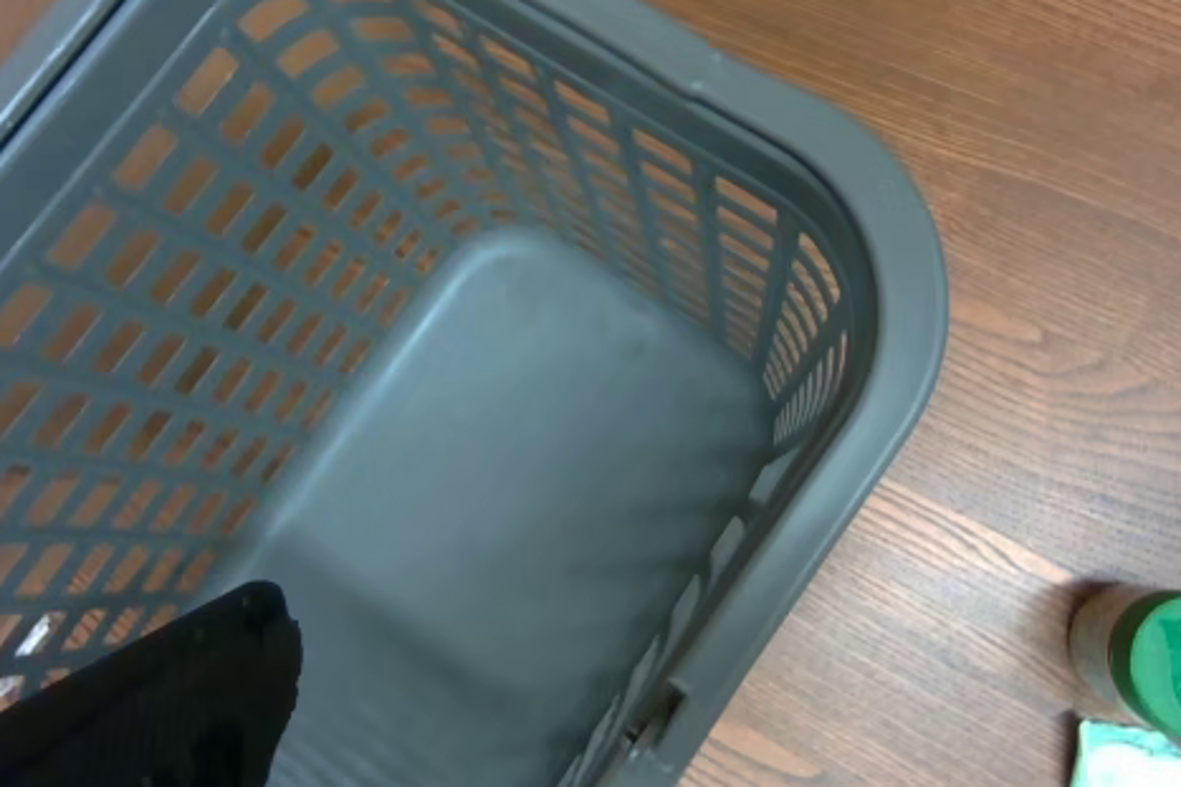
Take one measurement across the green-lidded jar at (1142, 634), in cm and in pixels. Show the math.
True size ~ 5.8 cm
Endpoints: (1135, 716), (1146, 590)
Size in the image = sqrt((1146 - 1135)**2 + (716 - 590)**2) = 126 px
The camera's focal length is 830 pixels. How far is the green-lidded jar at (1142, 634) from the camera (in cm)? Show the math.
Distance = focal length * true size / size in the image = 830 * 5.8 / 126 = 38.2 cm
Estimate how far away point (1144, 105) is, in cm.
52.5
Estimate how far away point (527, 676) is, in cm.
45.5
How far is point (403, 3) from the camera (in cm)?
31.1
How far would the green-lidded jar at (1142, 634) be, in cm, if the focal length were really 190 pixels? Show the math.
Distance = focal length * true size / size in the image = 190 * 5.8 / 126 = 8.7 cm
